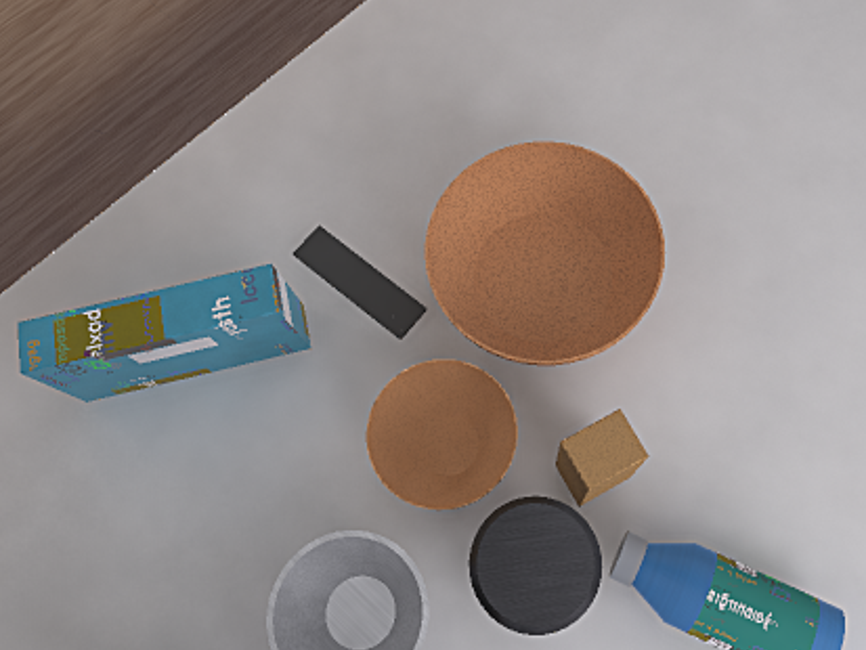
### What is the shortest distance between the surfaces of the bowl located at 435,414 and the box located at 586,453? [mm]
25 mm

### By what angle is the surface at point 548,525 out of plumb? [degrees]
90 deg

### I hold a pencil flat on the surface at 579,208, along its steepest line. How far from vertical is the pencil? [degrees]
40 deg

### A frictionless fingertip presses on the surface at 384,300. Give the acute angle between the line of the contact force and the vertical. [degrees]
0 deg

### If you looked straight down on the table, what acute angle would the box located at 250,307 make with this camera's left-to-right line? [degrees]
12 deg

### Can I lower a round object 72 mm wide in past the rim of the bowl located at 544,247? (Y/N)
Y

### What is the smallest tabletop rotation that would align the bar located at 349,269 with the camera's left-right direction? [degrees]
40 deg

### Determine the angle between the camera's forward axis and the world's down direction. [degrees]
19 deg

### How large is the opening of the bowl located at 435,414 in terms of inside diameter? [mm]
90 mm

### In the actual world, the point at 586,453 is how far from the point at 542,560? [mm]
69 mm

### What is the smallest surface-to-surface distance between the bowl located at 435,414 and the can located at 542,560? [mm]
17 mm

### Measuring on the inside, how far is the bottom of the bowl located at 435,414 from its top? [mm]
44 mm

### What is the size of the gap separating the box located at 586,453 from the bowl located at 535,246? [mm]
42 mm

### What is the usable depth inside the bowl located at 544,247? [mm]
51 mm

